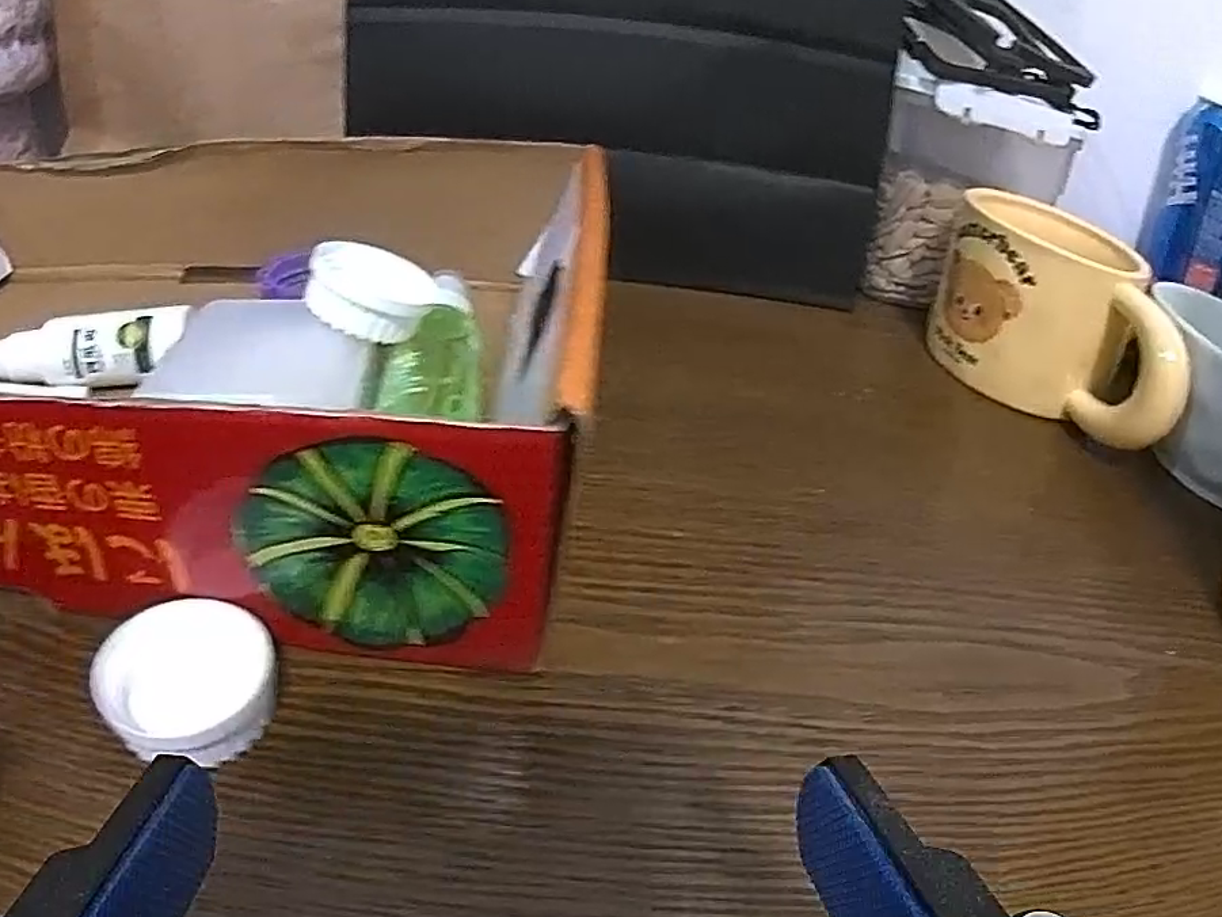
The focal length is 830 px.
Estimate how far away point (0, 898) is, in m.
0.136
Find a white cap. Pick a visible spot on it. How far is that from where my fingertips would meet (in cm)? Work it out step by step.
Where the fingertips would meet: at (517, 760), depth: about 12.9 cm
White cap: at (366, 293), depth: about 23.1 cm
Forward = object depth - fingertip depth = 23.1 - 12.9 = 10.2 cm
Right of the fingertips: about -4.2 cm
Down from the fingertips: about -10.5 cm
Total distance = sqrt(forward^2 + right^2 + down^2) = sqrt(10.2^2 + (-4.2)^2 + (-10.5)^2) = 15.2 cm
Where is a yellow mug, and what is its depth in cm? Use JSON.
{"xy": [1036, 311], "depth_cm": 28.2}
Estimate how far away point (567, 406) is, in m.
0.150
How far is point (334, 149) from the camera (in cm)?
32.5
